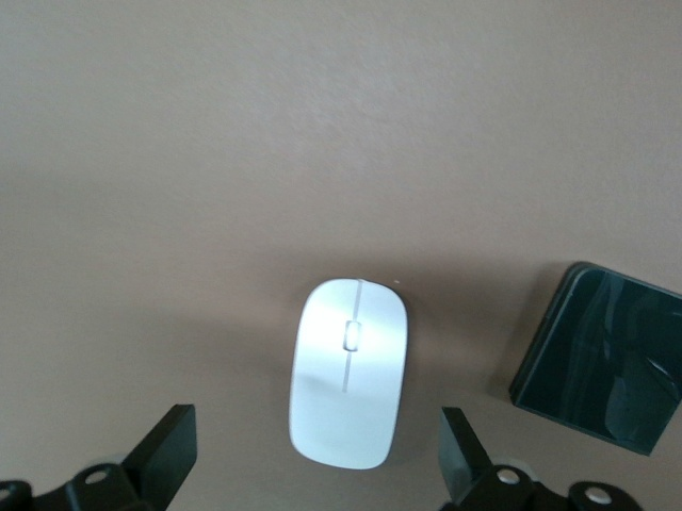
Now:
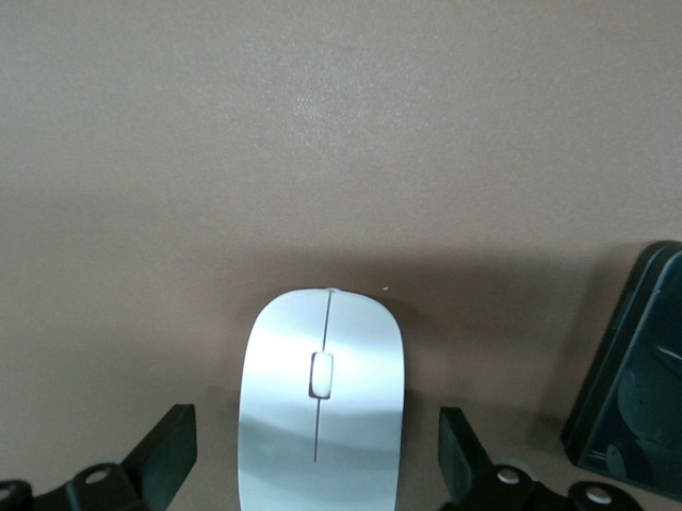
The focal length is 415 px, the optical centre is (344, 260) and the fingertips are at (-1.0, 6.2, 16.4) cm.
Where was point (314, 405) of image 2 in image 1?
[346, 356]
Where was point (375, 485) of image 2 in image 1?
[382, 419]
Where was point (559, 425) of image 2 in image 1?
[509, 381]
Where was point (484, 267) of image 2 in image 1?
[464, 271]
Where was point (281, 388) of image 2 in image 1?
[324, 346]
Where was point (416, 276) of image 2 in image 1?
[418, 274]
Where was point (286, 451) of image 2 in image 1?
[324, 390]
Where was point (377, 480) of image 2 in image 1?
[384, 412]
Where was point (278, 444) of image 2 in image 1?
[320, 386]
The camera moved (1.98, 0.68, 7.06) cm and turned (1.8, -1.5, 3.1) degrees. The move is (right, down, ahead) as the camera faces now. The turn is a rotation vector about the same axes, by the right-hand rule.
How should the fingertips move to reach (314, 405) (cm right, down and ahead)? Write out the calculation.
Match in image 1: (346, 356)
Lens distortion: small
With the camera's turn undone = (346, 356) rotated by (-1.8, 1.5, -3.1) degrees = (363, 369)
Parallax in x = 363 - 314 = 49 px
Pixels from centre = 363 - 344 = 19 px
Depth = (focal length * move right - pixels from centre * move ahead) / parallax = (415 * 1.98 - 19 * 7.06) / 49 = (821.7 - 134.14) / 49 = 687.56 / 49 = 14.0 cm
Right of the camera = (x - centre x) * depth / focal length = (314 - 344) * 14.0 / 415 = -1.0 cm
Down from the camera = (y - centre y) * depth / focal length = (405 - 260) * 14.0 / 415 = 4.9 cm
From the fingertips = (right, down, depth) - fingertips = (-1.0, 4.9, 14.0) - (-1.0, 6.2, 16.4) = (0.0, -1.3, -2.4) cm
Between the fingers? maybe
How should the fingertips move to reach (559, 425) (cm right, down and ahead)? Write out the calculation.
Match in image 1: (509, 381)
Lens distortion: small
With the camera's turn undone = (509, 381) rotated by (-1.8, 1.5, -3.1) degrees = (530, 387)
Parallax in y = 387 - 425 = -38 px
Pixels from centre = 387 - 260 = 127 px
Depth = (focal length * move down - pixels from centre * move ahead) / parallax = (415 * 0.68 - 127 * 7.06) / (-38) = (282.2 - 896.62) / (-38) = -614.42 / (-38) = 16.2 cm
Right of the camera = (x - centre x) * depth / focal length = (559 - 344) * 16.2 / 415 = 8.4 cm
Down from the camera = (y - centre y) * depth / focal length = (425 - 260) * 16.2 / 415 = 6.4 cm
From the fingertips = (right, down, depth) - fingertips = (8.4, 6.4, 16.2) - (-1.0, 6.2, 16.4) = (9.4, 0.2, -0.2) cm
Between the fingers? no
